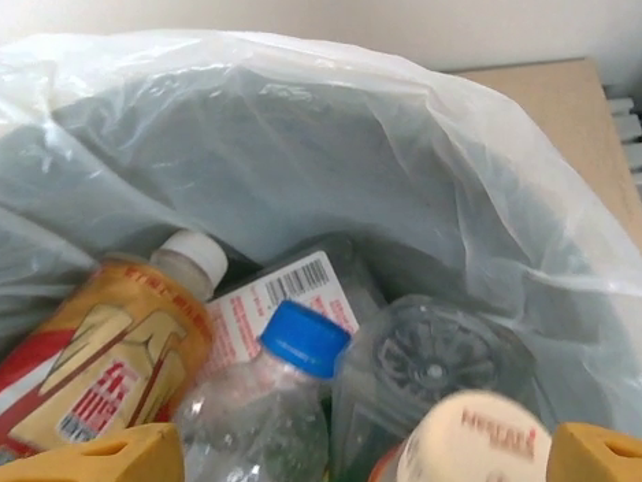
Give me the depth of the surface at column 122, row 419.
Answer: The surface at column 122, row 419 sits 7.2 inches from the camera.
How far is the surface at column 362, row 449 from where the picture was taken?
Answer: The surface at column 362, row 449 is at a depth of 7.1 inches.
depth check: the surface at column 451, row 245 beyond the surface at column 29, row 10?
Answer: no
